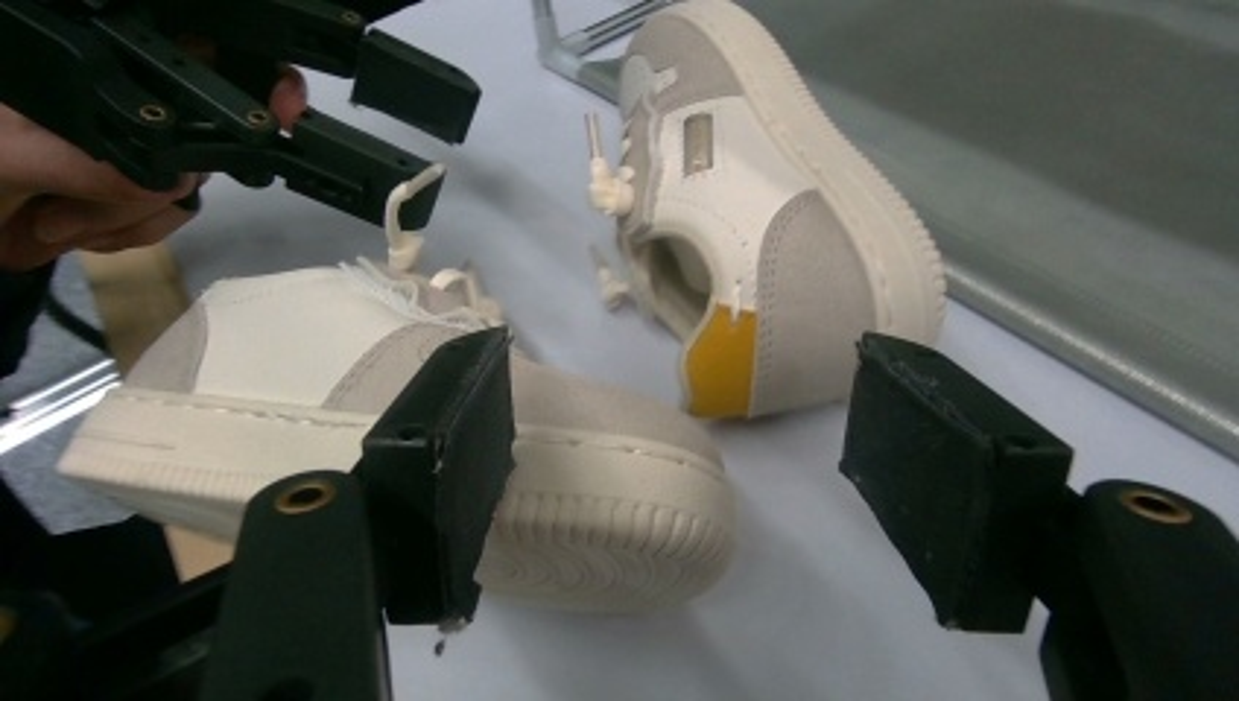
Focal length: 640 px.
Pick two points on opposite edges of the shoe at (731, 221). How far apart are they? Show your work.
True size ≈ 7.9 cm
Opposite edges: (628, 294), (845, 141)
Apparent size = √((845 - 628)² + (294 - 141)²) = 266 px
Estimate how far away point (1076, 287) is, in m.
0.209
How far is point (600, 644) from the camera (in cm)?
15.8
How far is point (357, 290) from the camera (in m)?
0.140
